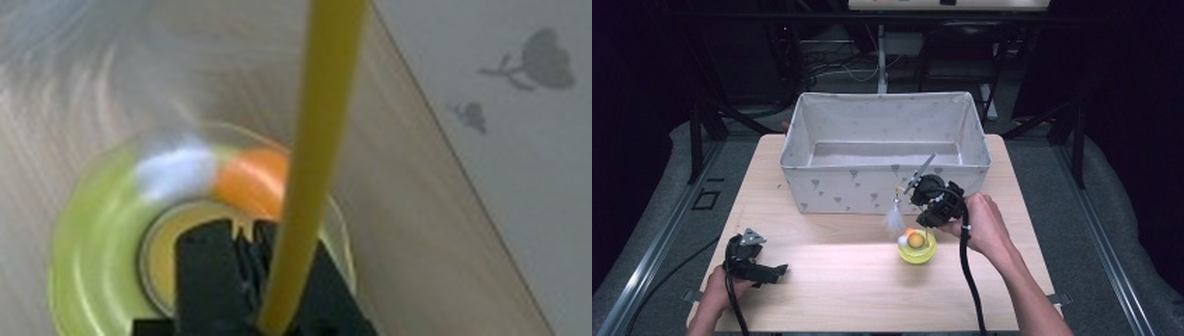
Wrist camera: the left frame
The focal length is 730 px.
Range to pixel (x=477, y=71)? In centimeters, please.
25.0 cm.
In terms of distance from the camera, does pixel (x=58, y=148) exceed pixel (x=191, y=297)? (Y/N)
Y.
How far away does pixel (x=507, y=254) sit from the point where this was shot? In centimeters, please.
29.6 cm.
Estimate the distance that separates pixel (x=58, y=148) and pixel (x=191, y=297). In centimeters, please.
18.9 cm.
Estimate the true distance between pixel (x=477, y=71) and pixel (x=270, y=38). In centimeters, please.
7.8 cm.
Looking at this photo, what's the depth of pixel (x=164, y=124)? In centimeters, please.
27.5 cm.
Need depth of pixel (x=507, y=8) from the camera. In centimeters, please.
22.2 cm.
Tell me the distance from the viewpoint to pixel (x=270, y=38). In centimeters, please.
28.4 cm.
